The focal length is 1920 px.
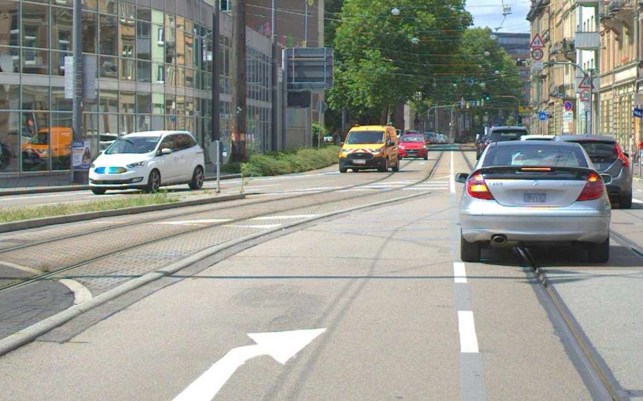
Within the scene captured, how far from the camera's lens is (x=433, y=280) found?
20.2 metres

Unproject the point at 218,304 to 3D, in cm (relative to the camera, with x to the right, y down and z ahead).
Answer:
(-92, 91, 1716)

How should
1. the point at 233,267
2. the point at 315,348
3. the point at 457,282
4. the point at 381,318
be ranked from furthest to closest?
the point at 233,267
the point at 457,282
the point at 381,318
the point at 315,348

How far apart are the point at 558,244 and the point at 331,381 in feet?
30.4

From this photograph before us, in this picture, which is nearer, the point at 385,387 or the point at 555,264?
the point at 385,387

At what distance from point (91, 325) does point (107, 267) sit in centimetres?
733

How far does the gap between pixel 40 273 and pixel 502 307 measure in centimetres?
607

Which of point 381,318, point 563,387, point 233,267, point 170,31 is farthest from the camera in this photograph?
point 170,31

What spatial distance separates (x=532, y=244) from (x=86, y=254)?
606cm

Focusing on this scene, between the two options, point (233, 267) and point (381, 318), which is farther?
point (233, 267)

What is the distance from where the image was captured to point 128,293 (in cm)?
1819

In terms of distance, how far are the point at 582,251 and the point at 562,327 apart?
18.3ft

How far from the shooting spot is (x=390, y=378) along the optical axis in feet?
40.2

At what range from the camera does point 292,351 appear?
13540 millimetres

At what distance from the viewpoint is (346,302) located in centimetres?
1750

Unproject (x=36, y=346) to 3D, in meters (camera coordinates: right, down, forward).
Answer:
(-1.94, 1.00, 13.22)

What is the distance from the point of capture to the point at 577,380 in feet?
40.0

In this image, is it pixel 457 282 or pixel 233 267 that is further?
pixel 233 267

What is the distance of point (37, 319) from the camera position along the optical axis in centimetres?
1568

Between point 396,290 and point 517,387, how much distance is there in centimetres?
712

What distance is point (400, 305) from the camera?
56.4ft

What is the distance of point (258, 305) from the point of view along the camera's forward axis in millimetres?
17118

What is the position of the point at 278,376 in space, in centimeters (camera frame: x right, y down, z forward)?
(-27, 110, 1220)
